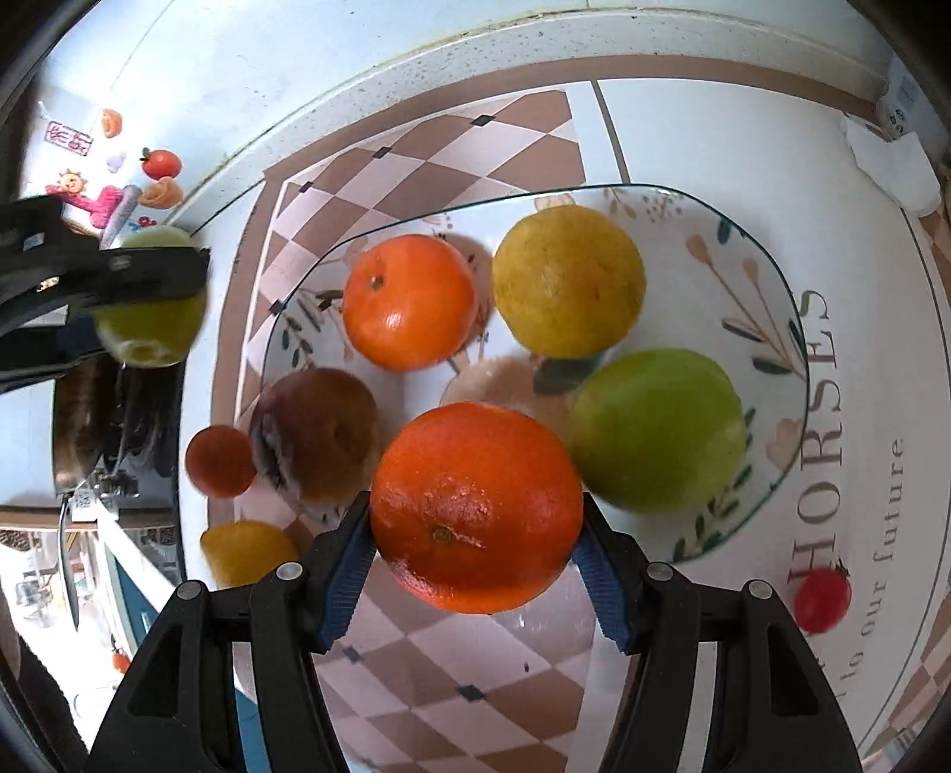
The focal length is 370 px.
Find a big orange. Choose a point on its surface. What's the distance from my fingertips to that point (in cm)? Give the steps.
Where the fingertips would meet: at (475, 505), depth ≈ 12.9 cm
Big orange: at (476, 509), depth ≈ 8.4 cm
Ahead = object depth − fingertip depth = 8.4 − 12.9 = -4.5 cm
Right of the fingertips ≈ 0.0 cm
Down from the fingertips ≈ -1.2 cm
Total distance = √(ahead² + right² + down²) = √((-4.5)² + 0.0² + (-1.2)²) = 4.7 cm
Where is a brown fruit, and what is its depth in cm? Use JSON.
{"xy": [315, 434], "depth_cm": 13.4}
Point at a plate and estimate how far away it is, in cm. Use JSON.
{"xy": [767, 280], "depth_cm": 10.6}
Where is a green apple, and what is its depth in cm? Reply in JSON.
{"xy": [660, 431], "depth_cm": 9.1}
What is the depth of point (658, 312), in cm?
14.0
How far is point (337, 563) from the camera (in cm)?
7.5
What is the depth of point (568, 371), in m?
0.152
